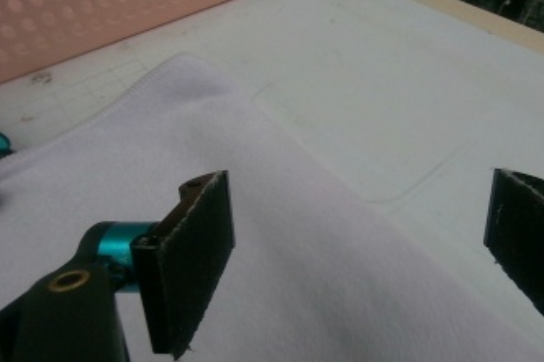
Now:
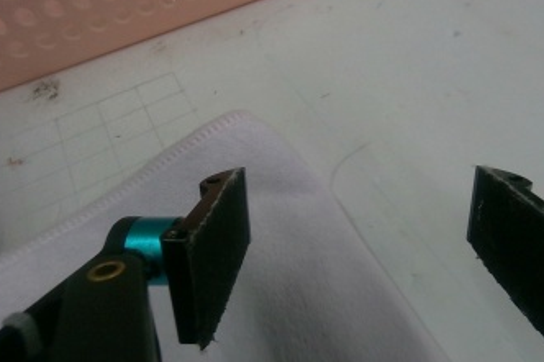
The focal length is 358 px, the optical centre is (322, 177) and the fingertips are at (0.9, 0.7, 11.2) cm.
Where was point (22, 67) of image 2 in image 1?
[24, 62]
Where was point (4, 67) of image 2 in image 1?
[10, 62]
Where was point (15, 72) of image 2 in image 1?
[19, 66]
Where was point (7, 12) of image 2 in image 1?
[17, 21]
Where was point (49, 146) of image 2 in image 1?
[51, 108]
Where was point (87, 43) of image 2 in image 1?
[70, 44]
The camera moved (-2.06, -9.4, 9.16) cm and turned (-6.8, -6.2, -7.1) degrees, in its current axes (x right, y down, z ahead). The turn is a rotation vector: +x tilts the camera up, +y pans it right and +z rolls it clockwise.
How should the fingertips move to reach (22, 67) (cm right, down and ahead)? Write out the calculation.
In image 1: (24, 62)
Lens distortion: small
Corrected for the turn = (24, 62) rotated by (6.8, 6.2, 7.1) degrees = (90, -9)
Shift in y = -9 − 67 = -76 px
Pixels from centre = -9 − 177 = -186 px
Depth = (focal length × move down − pixels from centre × move ahead) / shift = (358 × (-9.4) − (-186) × 9.16) / (-76) = (-3365.2 − (-1703.76)) / (-76) = -1661.44 / (-76) = 21.9 cm
Right of the camera ≈ -18.6 cm
Down from the camera ≈ -6.9 cm
Offset = (right, down, depth) − fingertips = (-18.6, -6.9, 21.9) − (0.9, 0.7, 11.2) = (-19.5, -7.6, 10.7) cm
If I closed now, would that point be between the fingertips? no
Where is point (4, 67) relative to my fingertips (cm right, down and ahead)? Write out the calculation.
In image 1: (10, 62)
Lens distortion: small
Corrected for the turn = (10, 62) rotated by (6.8, 6.2, 7.1) degrees = (77, -10)
Shift in y = -10 − 67 = -77 px
Pixels from centre = -10 − 177 = -187 px
Depth = (focal length × move down − pixels from centre × move ahead) / shift = (358 × (-9.4) − (-187) × 9.16) / (-77) = (-3365.2 − (-1712.92)) / (-77) = -1652.28 / (-77) = 21.5 cm
Right of the camera ≈ -19.3 cm
Down from the camera ≈ -6.7 cm
Offset = (right, down, depth) − fingertips = (-19.3, -6.7, 21.5) − (0.9, 0.7, 11.2) = (-20.2, -7.4, 10.3) cm
If I closed now, would that point be between the fingertips? no
